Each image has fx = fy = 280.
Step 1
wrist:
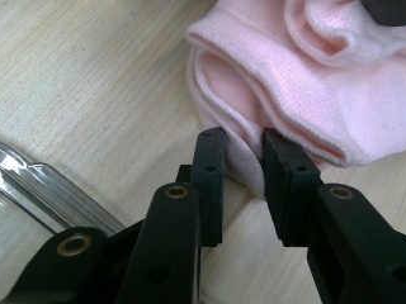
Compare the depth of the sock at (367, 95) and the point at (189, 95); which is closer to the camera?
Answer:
the sock at (367, 95)
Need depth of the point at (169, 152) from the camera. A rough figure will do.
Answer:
112mm
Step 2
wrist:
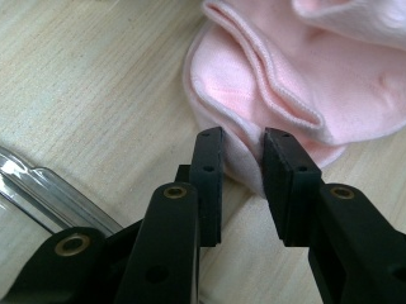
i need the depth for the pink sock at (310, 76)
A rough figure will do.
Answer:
105mm
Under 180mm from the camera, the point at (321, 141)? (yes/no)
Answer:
yes
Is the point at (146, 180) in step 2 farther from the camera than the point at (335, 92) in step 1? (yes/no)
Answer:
yes
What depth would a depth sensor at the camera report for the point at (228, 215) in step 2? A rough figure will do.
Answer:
114mm
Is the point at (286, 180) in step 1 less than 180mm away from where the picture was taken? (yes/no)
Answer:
yes
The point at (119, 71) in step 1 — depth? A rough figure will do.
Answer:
114mm
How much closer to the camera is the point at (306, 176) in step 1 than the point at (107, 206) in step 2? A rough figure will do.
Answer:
38mm
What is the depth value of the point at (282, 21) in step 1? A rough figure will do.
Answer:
86mm
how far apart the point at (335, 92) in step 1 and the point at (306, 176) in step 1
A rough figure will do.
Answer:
30mm
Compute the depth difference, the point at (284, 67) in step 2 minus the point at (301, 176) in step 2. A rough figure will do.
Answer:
32mm
